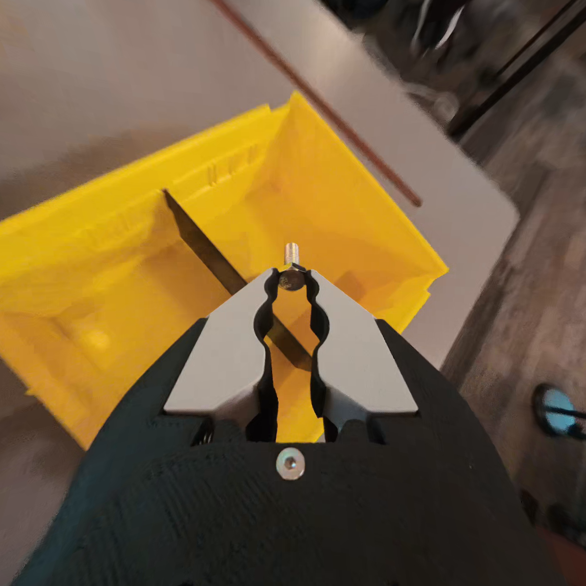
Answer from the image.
Tell me if point [382, 34] is beyond 80 cm from the camera. Return a boolean. True
Tell me if the bolt at [292, 265] is beyond 20 cm from the camera. Return a boolean. False
Tell me if point [466, 408] is beyond 5 cm from the camera. Return a boolean. True
Tell me if the divided yellow bin at [333, 203] is beyond 60 cm from the camera. Return a boolean. False
